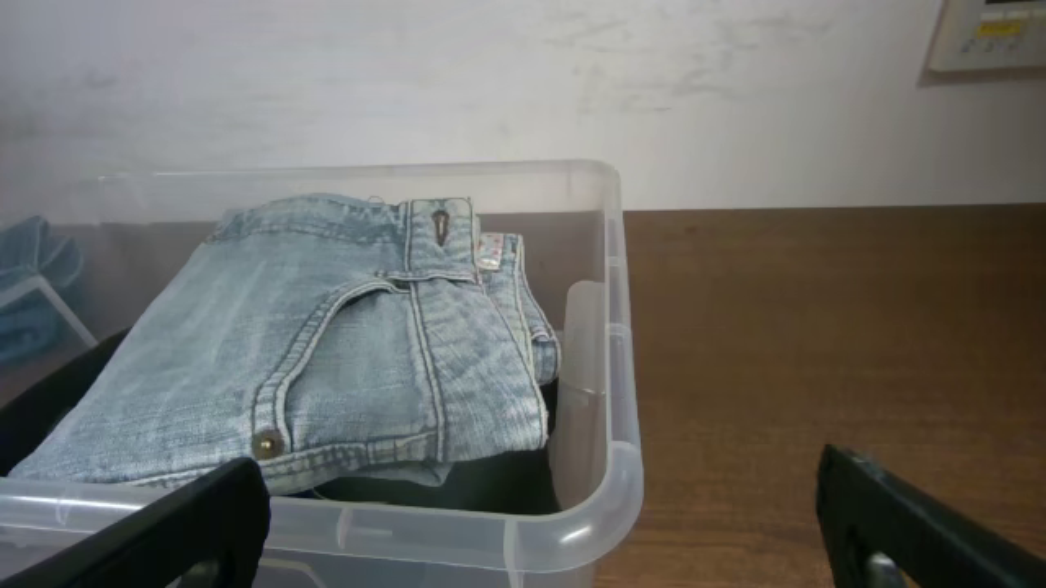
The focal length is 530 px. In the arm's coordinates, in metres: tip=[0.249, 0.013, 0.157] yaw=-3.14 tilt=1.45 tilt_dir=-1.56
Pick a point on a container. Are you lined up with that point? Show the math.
Container: pixel (139, 219)
Where the gripper would land, going straight down: below the picture
Error right in the picture ~ -0.297 m
Error up in the picture ~ 0.308 m
Picture right, in the arm's axes = (cos(yaw), sin(yaw)) = (cos(-3.14), sin(-3.14)) = (-1.000, -0.002)
Picture up, in the arm's axes = (-sin(yaw), cos(yaw)) = (0.002, -1.000)
Move = error right * picture right + error up * picture up = -0.297 * (-1.000, -0.002) + 0.308 * (0.002, -1.000) = (0.298, -0.307) m
New position = tip + move = (0.249, 0.013) + (0.298, -0.307) = (0.547, -0.294) m
Distance to move = sqrt(0.298**2 + (-0.307)**2) = 0.428 m
Lined up (within 0.02 m)? 0.428 >= 0.02, so no
